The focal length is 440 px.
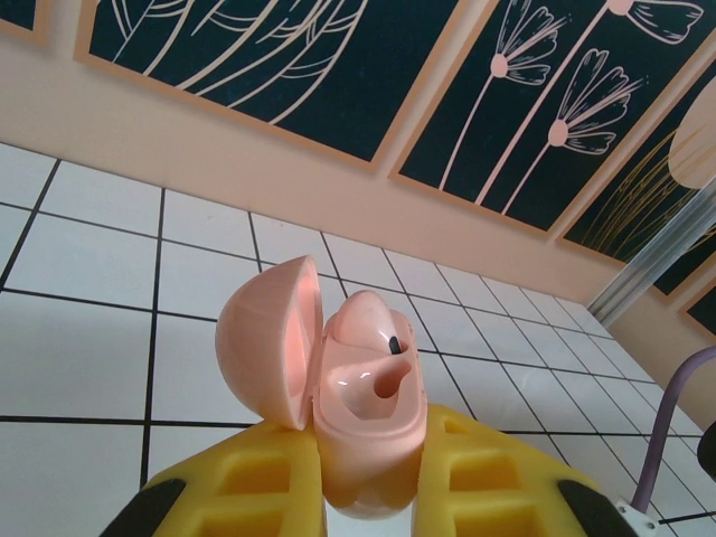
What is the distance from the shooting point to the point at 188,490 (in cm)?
6.0

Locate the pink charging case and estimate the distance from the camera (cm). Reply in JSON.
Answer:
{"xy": [375, 449], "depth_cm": 7.0}

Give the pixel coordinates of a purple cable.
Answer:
(660, 437)

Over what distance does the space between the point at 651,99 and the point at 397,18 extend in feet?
1.332

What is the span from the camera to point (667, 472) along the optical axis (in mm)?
528

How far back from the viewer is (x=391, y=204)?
599mm

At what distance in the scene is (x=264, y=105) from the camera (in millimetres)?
471

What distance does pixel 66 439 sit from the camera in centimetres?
24.6

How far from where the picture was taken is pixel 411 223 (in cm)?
63.0

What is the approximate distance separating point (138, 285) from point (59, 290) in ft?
0.182

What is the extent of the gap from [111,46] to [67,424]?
0.333m

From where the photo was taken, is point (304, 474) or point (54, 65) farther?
point (54, 65)

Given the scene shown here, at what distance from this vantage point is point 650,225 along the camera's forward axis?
79.6 cm

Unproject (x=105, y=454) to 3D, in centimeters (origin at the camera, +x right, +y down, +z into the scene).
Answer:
(-14.2, 10.4, 24.9)

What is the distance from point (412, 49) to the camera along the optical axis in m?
0.478

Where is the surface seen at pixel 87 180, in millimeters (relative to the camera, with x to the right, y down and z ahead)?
(-268, -90, 438)

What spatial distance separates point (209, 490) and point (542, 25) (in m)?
0.589

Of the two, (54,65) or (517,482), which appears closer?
(517,482)

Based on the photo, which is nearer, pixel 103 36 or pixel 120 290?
pixel 120 290
